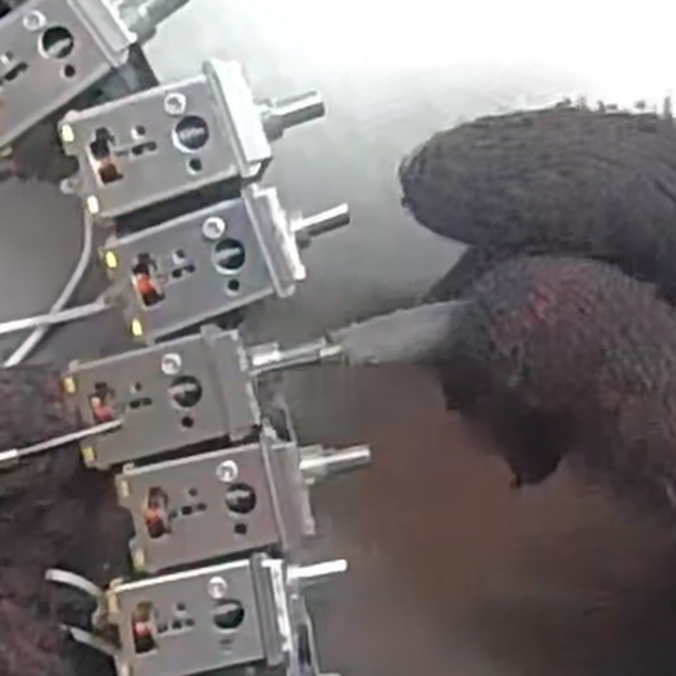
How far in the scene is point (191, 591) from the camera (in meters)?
0.235

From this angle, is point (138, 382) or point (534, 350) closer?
point (534, 350)

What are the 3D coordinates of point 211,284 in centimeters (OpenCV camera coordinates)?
(-2.6, -1.1, 23.0)

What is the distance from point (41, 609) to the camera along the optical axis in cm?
26.1

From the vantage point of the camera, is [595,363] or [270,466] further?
[270,466]

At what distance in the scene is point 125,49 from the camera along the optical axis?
0.733 ft

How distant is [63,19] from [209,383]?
0.080 m

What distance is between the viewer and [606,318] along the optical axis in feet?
0.668

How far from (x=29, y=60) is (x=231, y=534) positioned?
107mm

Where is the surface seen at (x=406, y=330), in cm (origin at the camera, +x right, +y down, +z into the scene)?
(1.4, -0.2, 22.5)

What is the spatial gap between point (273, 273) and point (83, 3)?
67 millimetres

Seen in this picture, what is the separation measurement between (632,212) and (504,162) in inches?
0.99

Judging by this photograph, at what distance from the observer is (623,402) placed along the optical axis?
0.669 ft

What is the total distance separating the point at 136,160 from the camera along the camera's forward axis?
220 millimetres

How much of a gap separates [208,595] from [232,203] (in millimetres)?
82

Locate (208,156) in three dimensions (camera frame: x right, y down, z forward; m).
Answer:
(-0.026, -0.036, 0.222)

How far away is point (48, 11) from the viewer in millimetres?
224

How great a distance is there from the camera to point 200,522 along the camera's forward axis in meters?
0.233

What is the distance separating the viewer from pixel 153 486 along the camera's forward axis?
231 mm

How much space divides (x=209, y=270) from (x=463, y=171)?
5.6cm

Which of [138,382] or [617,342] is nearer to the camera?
[617,342]
